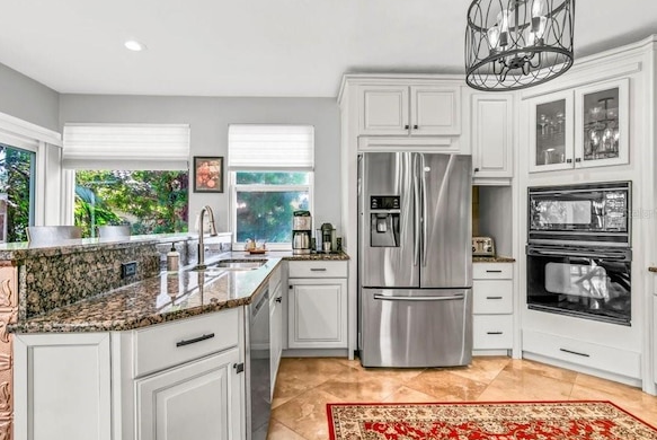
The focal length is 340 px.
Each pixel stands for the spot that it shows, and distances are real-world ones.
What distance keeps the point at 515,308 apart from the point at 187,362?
108 inches

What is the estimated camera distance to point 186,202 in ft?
11.9

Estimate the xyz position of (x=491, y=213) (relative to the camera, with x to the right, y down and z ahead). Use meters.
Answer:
(1.52, -0.06, 3.24)

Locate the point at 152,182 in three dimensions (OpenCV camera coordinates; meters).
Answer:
(-1.91, -0.41, 3.65)

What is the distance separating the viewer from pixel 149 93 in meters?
3.41

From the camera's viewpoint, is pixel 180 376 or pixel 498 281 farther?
pixel 498 281

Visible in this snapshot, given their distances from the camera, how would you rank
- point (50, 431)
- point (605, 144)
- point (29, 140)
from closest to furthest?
point (50, 431) < point (605, 144) < point (29, 140)

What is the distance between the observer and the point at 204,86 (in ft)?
10.7

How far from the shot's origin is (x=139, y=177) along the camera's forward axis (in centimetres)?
365

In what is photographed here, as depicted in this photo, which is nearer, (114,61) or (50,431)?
(50,431)

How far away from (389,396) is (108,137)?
3.58 meters

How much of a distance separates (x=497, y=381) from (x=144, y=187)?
3.74 meters

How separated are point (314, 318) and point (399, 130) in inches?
68.7

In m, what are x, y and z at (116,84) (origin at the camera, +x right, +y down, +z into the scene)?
(-2.03, -1.30, 3.19)

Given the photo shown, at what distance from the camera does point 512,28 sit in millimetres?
1452

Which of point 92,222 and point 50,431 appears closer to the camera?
point 50,431

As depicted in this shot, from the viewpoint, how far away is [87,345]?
1030mm

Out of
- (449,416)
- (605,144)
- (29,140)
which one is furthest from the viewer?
(29,140)

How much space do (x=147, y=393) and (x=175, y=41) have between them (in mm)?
2362

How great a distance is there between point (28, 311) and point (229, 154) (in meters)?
2.69

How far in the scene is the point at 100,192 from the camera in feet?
11.9

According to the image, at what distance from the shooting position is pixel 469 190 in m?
2.77

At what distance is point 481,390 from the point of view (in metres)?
2.45
